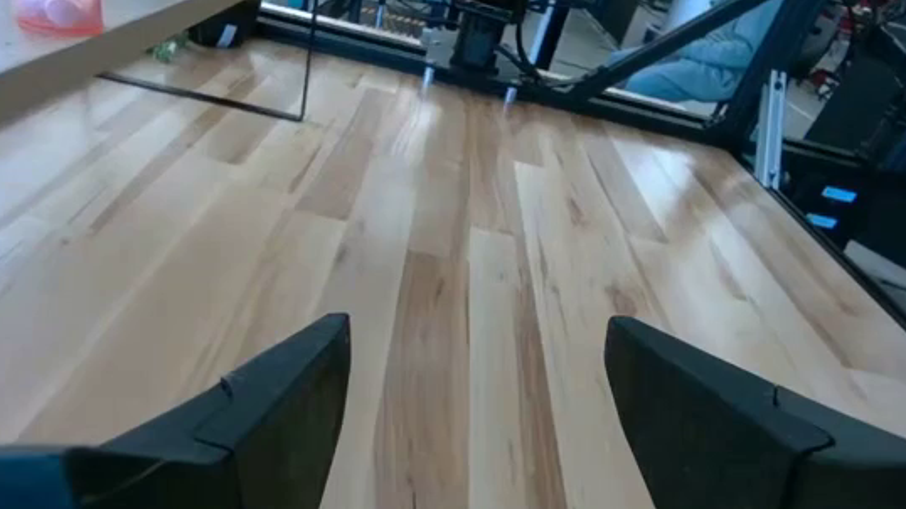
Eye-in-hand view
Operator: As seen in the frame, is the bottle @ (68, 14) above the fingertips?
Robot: Yes.
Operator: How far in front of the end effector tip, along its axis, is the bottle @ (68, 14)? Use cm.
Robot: 7.2 cm.
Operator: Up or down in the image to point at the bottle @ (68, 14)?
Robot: Up.
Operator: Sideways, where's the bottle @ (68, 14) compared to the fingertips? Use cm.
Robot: Left: 11.8 cm.
